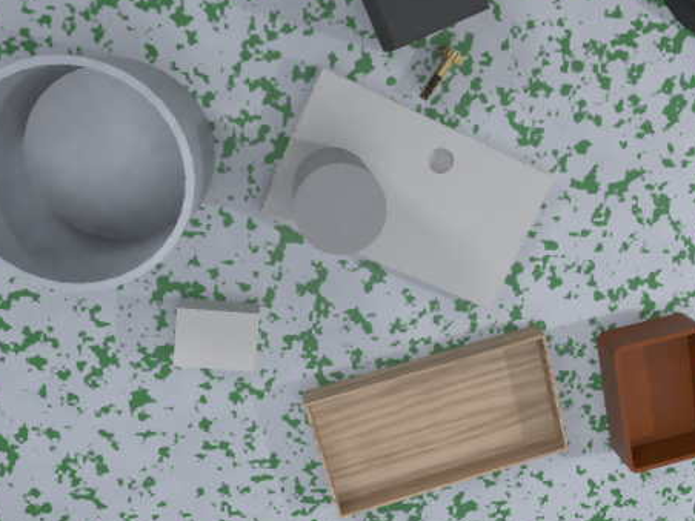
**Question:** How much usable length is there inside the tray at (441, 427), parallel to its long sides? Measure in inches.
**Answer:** about 5 inches

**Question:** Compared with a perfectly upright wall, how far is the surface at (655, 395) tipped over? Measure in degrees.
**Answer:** about 90 degrees

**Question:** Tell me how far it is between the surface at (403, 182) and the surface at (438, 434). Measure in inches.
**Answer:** about 5 inches

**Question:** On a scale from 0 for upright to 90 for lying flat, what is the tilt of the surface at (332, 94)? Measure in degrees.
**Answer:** about 90 degrees

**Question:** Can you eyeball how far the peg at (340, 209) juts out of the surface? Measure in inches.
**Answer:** about 2 inches

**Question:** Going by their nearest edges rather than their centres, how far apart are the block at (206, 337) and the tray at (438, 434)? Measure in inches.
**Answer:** about 1 inch

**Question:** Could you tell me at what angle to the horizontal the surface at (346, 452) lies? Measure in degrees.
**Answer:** about 0 degrees

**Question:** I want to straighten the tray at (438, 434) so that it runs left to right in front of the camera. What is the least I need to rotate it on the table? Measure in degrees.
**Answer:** about 15 degrees

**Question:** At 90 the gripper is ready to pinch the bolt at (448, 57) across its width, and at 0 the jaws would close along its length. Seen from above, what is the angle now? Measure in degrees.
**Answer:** about 55 degrees

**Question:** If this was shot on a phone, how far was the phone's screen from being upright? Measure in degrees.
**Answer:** about 75 degrees

